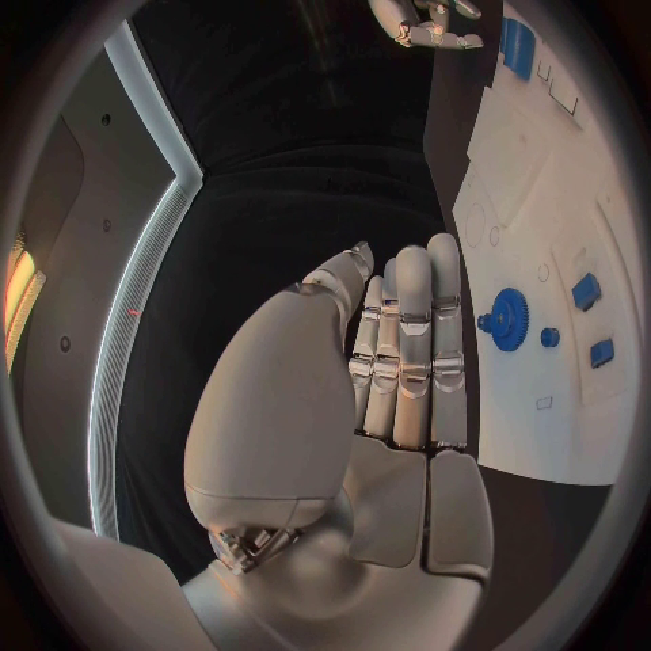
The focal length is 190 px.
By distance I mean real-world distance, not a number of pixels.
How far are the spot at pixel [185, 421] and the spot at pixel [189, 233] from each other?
My estimate is 0.941 meters.
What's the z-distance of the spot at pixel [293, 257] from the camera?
0.709 meters or so.
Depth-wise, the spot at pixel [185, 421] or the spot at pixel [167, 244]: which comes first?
The spot at pixel [185, 421], it seems.
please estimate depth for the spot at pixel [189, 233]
About 0.964 meters from the camera.
